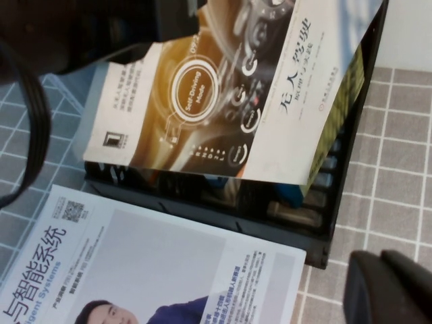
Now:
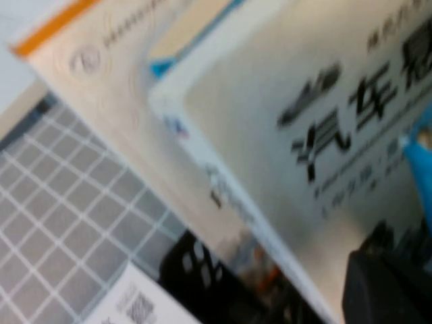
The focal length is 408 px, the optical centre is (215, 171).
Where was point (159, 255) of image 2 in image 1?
[71, 183]
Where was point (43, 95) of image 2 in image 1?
out of view
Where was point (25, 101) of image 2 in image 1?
out of view
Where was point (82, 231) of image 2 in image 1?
out of view
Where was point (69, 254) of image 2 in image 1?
out of view
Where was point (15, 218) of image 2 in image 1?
out of view
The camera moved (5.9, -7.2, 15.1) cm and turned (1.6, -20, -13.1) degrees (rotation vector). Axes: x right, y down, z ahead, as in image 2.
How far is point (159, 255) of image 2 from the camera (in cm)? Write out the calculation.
In image 1: (71, 183)
Lens distortion: small
Without the rotation = (71, 183) rotated by (-1.6, 20, 13.1) degrees = (218, 178)
Parallax in y = 178 − 255 = -77 px
Pixels from centre = 178 − 171 = 7 px
Depth = (focal length × move down − pixels from centre × move ahead) ÷ parallax = (408 × (-7.2) − 7 × 15.1) ÷ (-77) = (-2937.6 − 105.7) ÷ (-77) = -3043.3 ÷ (-77) = 39.5 cm
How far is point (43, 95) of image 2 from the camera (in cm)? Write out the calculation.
In image 1: out of view, so can't triangulate
Estimated depth ≈ 63.1 cm
